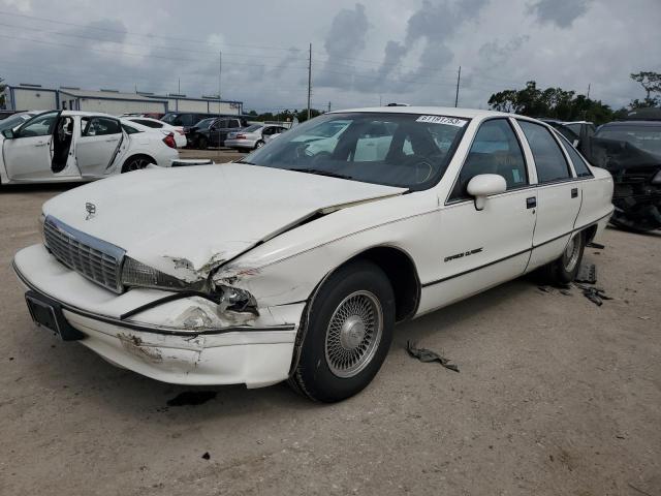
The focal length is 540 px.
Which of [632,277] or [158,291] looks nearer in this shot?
[158,291]

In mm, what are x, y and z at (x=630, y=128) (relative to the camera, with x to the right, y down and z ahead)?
(4819, -1916, 8680)

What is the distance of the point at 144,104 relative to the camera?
59.3 meters

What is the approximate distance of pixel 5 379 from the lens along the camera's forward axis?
2.86 m

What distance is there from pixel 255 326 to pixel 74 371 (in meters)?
1.34

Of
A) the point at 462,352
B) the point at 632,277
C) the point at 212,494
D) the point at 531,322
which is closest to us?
the point at 212,494

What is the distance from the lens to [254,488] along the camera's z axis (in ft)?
7.03

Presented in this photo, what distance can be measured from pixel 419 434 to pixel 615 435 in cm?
99

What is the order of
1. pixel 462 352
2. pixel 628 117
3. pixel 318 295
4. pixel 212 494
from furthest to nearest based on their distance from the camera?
pixel 628 117
pixel 462 352
pixel 318 295
pixel 212 494

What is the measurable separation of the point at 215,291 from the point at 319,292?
0.48 m

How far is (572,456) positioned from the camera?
2484mm

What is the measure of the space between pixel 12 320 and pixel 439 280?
282cm

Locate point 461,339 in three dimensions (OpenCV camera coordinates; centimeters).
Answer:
(90, 63, 372)

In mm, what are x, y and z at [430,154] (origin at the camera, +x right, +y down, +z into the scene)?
(626, -587, 3396)

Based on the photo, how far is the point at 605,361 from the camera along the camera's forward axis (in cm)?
354

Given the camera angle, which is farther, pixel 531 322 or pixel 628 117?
pixel 628 117

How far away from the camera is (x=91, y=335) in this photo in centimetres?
243

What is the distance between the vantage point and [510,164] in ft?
12.7

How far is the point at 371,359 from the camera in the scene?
9.52 feet

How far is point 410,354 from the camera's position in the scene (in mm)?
3410

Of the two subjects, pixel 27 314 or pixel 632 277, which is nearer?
pixel 27 314

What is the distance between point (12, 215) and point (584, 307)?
22.9 ft

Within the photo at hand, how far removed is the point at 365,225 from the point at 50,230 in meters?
1.77
